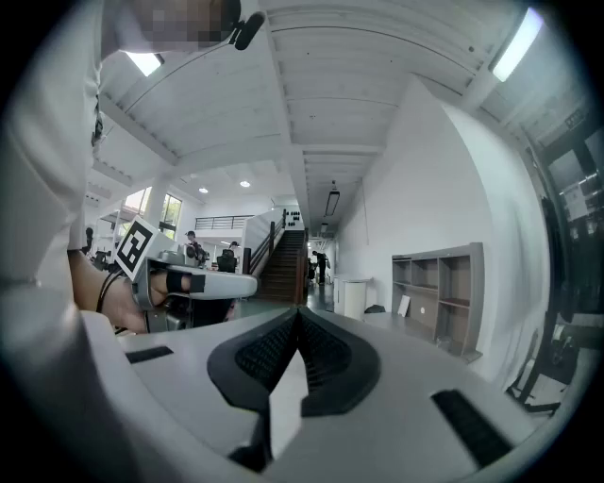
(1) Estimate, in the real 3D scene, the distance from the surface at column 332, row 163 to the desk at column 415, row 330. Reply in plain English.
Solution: approx 2.53 m
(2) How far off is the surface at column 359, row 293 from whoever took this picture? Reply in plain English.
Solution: Looks like 1.79 m.
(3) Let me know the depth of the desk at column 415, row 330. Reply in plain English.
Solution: Looks like 0.81 m.
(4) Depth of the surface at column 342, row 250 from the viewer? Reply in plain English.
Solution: Its depth is about 4.67 m.
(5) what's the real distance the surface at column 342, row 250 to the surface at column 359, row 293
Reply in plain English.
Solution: roughly 2.95 m
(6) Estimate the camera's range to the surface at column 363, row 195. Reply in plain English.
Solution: It's 2.62 m away.
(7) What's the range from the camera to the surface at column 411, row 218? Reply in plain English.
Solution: The surface at column 411, row 218 sits about 1.20 m away.
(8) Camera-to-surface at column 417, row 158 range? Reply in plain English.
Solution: About 1.00 m from the camera.
